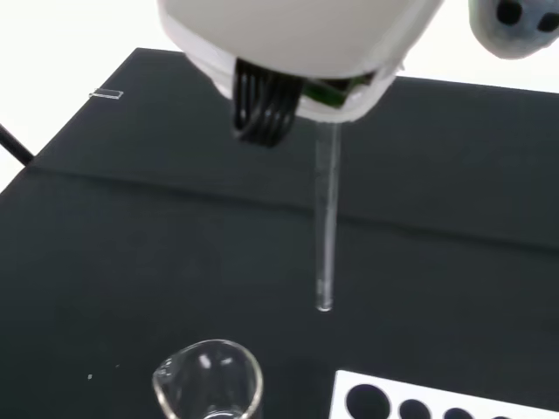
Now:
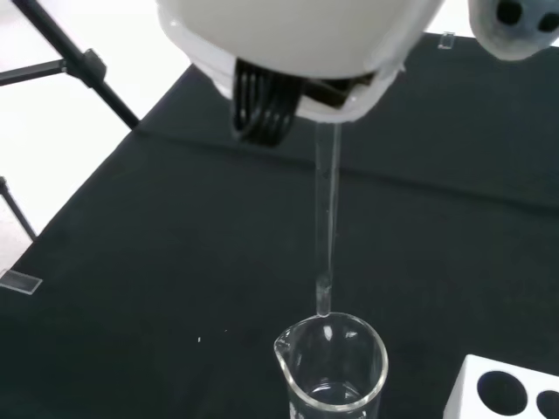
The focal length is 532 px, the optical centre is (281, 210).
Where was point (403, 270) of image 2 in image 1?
[294, 293]
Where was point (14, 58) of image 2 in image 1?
out of view
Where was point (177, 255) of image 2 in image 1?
[67, 292]
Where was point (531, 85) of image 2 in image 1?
[413, 115]
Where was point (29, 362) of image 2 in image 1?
out of view
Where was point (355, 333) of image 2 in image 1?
[231, 359]
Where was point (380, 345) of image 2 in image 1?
[254, 366]
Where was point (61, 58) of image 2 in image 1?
out of view
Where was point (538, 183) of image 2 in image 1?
[417, 205]
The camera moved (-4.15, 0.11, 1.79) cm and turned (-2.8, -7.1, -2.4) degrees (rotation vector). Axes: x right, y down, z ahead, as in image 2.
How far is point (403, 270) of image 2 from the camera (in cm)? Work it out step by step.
Match in image 1: (294, 293)
Lens distortion: small
Corrected for the turn = (294, 293) rotated by (2.8, 7.1, 2.4) degrees = (357, 269)
Disparity in x = 357 - 403 = -46 px
Pixels from centre = 357 - 281 = 76 px
Depth = (focal length × move right - pixels from centre × move ahead) / disparity = (532 × (-4.15) - 76 × 1.79) / (-46) = (-2207.8 - 136.04) / (-46) = -2343.84 / (-46) = 51.0 cm
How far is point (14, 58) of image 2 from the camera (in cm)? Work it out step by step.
Match in image 1: out of view, so can't triangulate
Estimated depth ≈ 230.8 cm
